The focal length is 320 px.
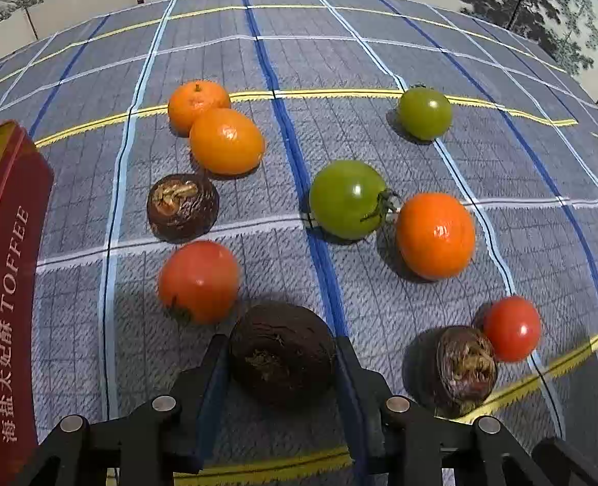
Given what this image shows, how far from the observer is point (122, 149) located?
175 mm

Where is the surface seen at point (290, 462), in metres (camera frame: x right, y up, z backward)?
(-0.002, -0.085, -0.102)

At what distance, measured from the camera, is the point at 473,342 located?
11.1 centimetres

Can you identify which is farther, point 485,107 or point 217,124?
point 485,107

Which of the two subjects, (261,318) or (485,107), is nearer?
(261,318)

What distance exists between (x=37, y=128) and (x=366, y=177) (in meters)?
0.267

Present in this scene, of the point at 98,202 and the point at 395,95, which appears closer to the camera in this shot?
the point at 98,202

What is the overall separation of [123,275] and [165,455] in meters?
0.101

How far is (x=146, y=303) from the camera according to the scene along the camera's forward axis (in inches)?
5.10

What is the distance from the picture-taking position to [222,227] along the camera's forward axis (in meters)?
0.152

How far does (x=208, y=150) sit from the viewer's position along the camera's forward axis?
0.487 ft

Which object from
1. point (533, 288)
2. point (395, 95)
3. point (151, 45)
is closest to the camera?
point (533, 288)

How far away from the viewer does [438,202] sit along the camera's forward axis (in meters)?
0.128

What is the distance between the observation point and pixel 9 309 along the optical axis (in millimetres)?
100

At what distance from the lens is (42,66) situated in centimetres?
25.1

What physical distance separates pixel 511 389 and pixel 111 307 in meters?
0.200

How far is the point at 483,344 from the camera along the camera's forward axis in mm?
110

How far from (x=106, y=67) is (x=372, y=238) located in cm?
29.2

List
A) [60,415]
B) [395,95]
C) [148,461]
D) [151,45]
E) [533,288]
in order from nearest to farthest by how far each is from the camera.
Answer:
1. [148,461]
2. [60,415]
3. [533,288]
4. [395,95]
5. [151,45]

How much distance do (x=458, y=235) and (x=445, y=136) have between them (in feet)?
0.377

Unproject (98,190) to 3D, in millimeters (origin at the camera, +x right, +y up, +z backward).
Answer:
(-118, 33, -158)

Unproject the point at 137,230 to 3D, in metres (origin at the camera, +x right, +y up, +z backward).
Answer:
(-0.082, 0.007, -0.147)

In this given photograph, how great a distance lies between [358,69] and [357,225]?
17.8 cm
